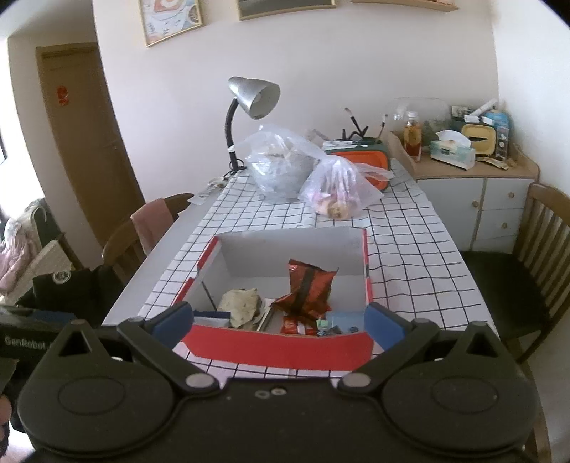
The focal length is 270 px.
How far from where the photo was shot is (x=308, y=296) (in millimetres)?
368

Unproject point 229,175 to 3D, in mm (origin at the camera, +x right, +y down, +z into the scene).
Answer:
(-204, -271, 1028)

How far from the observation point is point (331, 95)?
92.9 centimetres

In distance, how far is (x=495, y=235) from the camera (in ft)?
2.629

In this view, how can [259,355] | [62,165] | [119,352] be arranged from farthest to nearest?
1. [62,165]
2. [259,355]
3. [119,352]

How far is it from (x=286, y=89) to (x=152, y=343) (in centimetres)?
108.4

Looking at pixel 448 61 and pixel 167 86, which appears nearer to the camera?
pixel 448 61

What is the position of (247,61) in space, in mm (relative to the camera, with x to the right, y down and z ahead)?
(-134, -731, 882)

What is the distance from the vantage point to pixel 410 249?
510 millimetres

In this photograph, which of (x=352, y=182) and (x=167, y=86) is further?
(x=167, y=86)

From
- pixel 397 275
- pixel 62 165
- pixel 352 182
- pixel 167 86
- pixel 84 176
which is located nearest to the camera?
pixel 397 275

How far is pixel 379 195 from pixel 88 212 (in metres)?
2.260

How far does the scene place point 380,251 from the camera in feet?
1.717

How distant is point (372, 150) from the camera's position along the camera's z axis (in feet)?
2.094

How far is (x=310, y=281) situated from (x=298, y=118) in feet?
2.765

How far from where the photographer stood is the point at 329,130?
1012mm

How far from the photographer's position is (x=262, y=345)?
0.310 metres

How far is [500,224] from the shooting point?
0.769 meters

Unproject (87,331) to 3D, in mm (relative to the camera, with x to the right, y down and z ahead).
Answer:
(-64, 29, 67)

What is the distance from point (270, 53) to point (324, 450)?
113.7cm

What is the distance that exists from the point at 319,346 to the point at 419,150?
0.805 metres

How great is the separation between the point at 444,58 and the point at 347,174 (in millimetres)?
809
